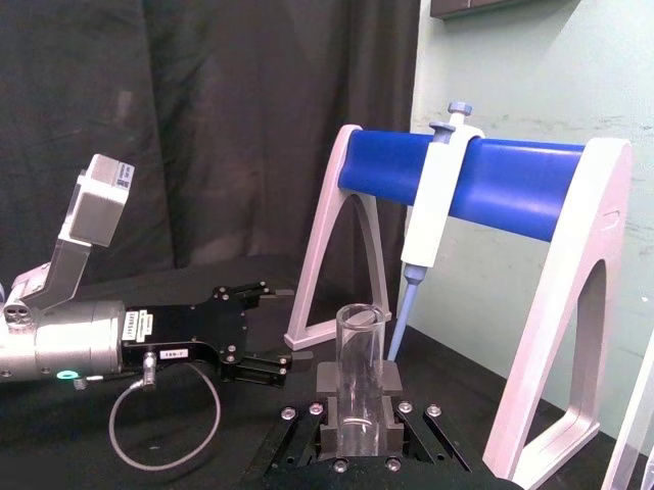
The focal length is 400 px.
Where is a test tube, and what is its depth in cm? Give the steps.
Position in the image: (364, 342)
Opposite edges: (338, 380), (381, 380)
Apparent size = 381 - 338 = 43 px
Actual size ≈ 1.5 cm
Distance from the camera = focal length × actual size / apparent size = 400 × 1.5 / 43 = 14.0 cm
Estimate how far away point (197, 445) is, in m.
0.357
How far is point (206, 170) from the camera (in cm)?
74.2
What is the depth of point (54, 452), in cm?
34.5
